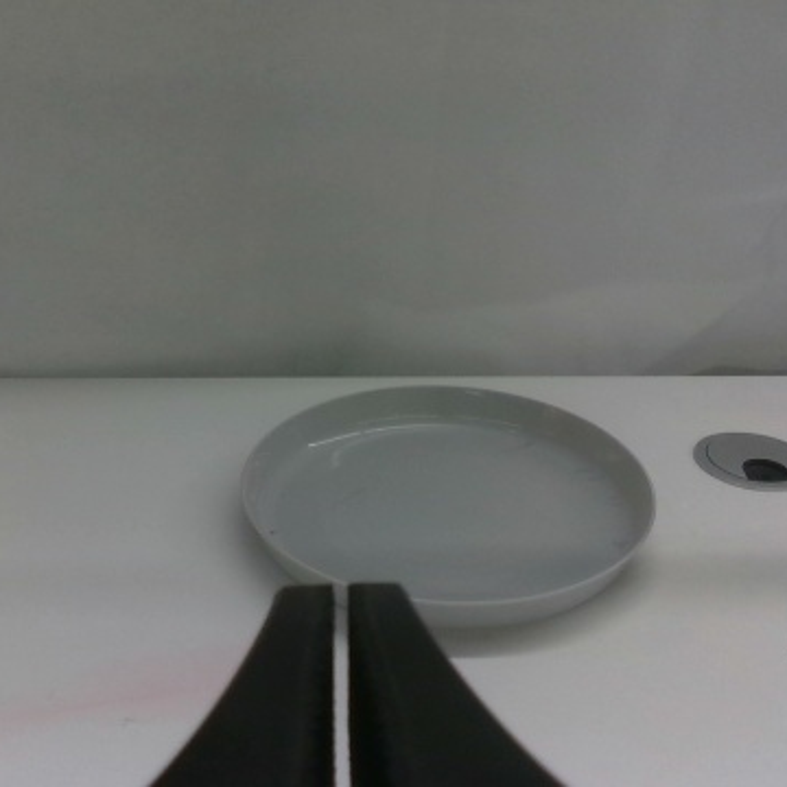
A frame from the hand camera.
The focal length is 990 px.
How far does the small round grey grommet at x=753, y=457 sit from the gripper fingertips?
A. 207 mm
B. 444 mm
B. 444 mm
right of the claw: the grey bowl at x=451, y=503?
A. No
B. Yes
B. Yes
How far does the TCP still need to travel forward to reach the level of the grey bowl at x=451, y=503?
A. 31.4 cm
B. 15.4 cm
A. 31.4 cm
